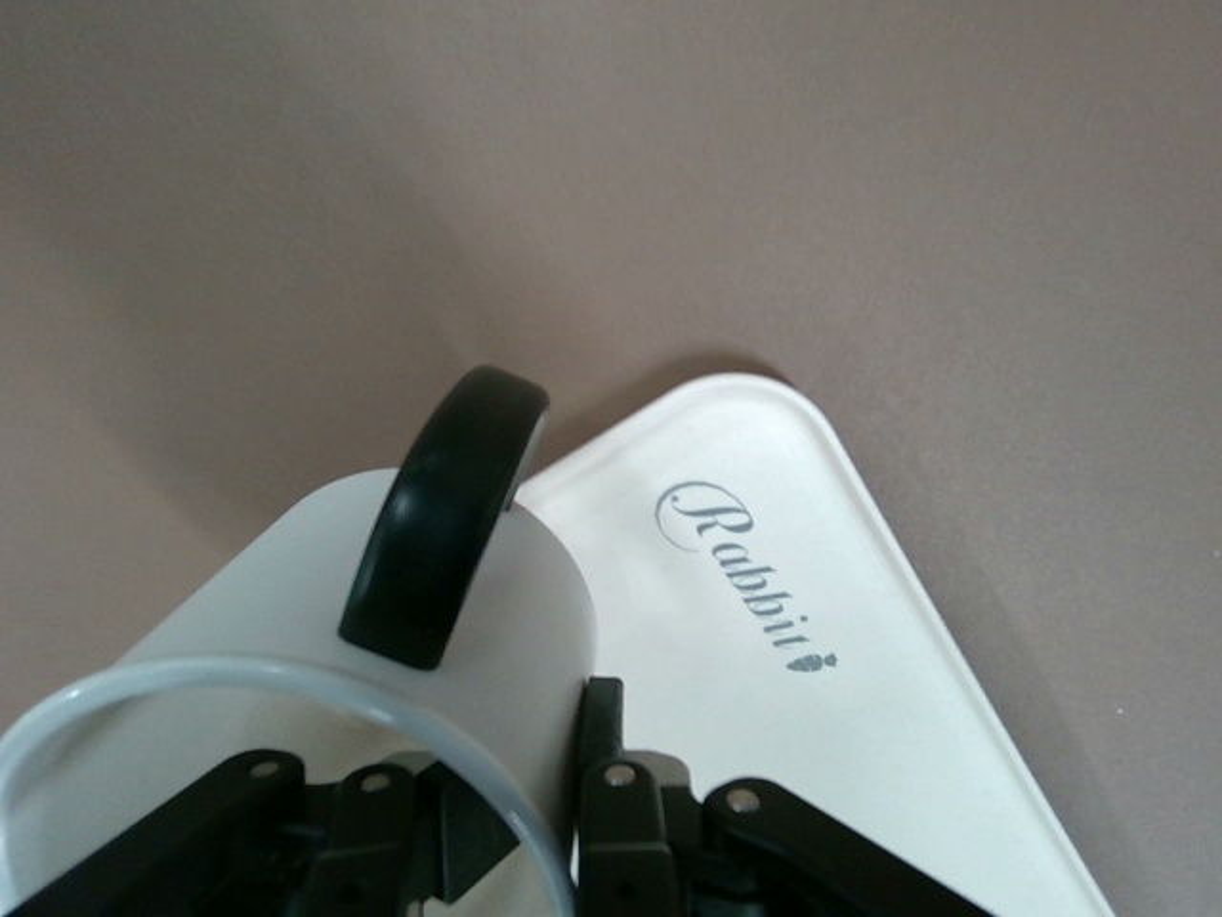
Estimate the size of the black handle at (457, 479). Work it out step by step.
Actual span: about 4.8 cm
Endpoints: (380, 653), (504, 374)
Apparent span = sqrt((504 - 380)^2 + (653 - 374)^2) = 305 px
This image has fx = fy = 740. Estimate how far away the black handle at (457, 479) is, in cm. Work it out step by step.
Depth = focal length * actual span / apparent span = 740 * 4.8 / 305 = 11.6 cm
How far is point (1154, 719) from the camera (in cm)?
26.6
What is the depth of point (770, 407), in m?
0.227
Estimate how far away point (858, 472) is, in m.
0.240
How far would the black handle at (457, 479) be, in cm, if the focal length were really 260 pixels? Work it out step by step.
Depth = focal length * actual span / apparent span = 260 * 4.8 / 305 = 4.1 cm
